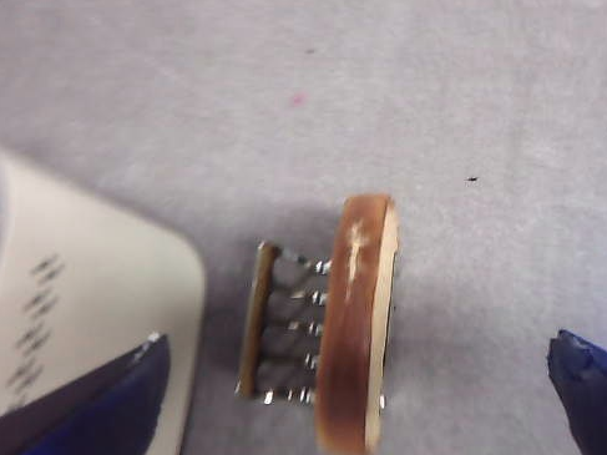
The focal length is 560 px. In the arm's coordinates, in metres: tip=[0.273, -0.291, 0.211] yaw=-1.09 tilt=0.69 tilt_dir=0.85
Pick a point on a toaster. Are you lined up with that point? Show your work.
Toaster: at (67, 312)
Where the gripper would land, going straight down: (466, 378)
Gap right in the picture ≈ -0.146 m
Gap up in the picture ≈ 0.025 m
Picture right, in the arm's axes = (cos(yaw), sin(yaw)) = (cos(-1.09), sin(-1.09)) = (0.462, -0.887)
Picture up, in the arm's axes = (-sin(yaw), cos(yaw)) = (0.887, 0.462)
Move = gap right × picture right + gap up × picture up = -0.146 × (0.462, -0.887) + 0.025 × (0.887, 0.462) = (-0.045, 0.141) m
Target = tip + move = (0.273, -0.291) + (-0.045, 0.141) = (0.228, -0.150) m
Distance to move = √((-0.045)² + 0.141²) = 0.148 m
Lined up (within 0.02 m)? 0.148 ≥ 0.02, so no
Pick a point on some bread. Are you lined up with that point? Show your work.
Bread: at (357, 324)
Where the gripper would land, going straight down: (466, 378)
Gap right in the picture ≈ -0.019 m
Gap up in the picture ≈ 0.015 m
Picture right, in the arm's axes = (cos(yaw), sin(yaw)) = (cos(-1.09), sin(-1.09)) = (0.462, -0.887)
Picture up, in the arm's axes = (-sin(yaw), cos(yaw)) = (0.887, 0.462)
Move = gap right × picture right + gap up × picture up = -0.019 × (0.462, -0.887) + 0.015 × (0.887, 0.462) = (0.005, 0.024) m
Target = tip + move = (0.273, -0.291) + (0.005, 0.024) = (0.278, -0.267) m
Distance to move = √(0.005² + 0.024²) = 0.025 m
Lined up (within 0.02 m)? 0.025 ≥ 0.02, so no
